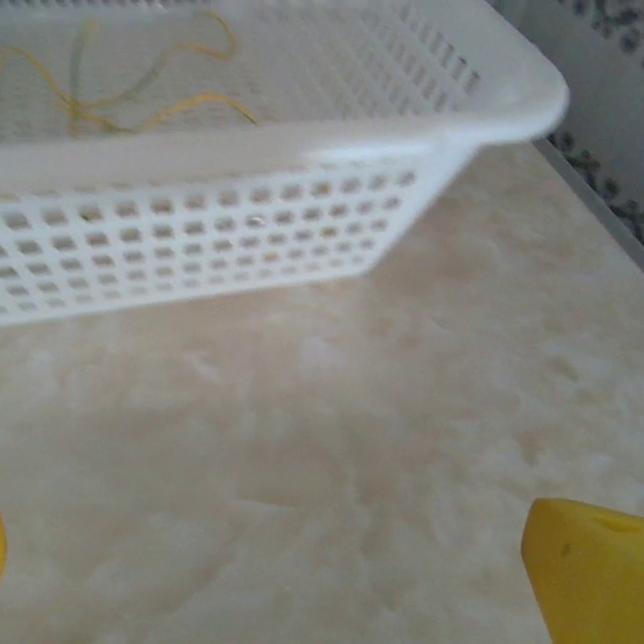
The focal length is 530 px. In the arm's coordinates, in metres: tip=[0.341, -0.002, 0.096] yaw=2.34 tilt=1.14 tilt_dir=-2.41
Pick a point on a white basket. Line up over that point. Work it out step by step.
White basket: at (374, 97)
Where the gripper would land: (246, 625)
Error right in the image: about 0.057 m
Error up in the image: about 0.217 m
Image right, in the arm's axes = (cos(yaw), sin(yaw)) = (cos(2.34), sin(2.34)) = (-0.696, 0.718)
Image up, in the arm's axes = (-sin(yaw), cos(yaw)) = (-0.718, -0.696)
Move = error right * image right + error up * image up = 0.057 * (-0.696, 0.718) + 0.217 * (-0.718, -0.696) = (-0.195, -0.110) m
Goal = tip + move = (0.341, -0.002) + (-0.195, -0.110) = (0.146, -0.112) m
Distance to move = sqrt((-0.195)^2 + (-0.110)^2) = 0.224 m
Lined up already (within 0.02 m)? 0.224 >= 0.02, so no
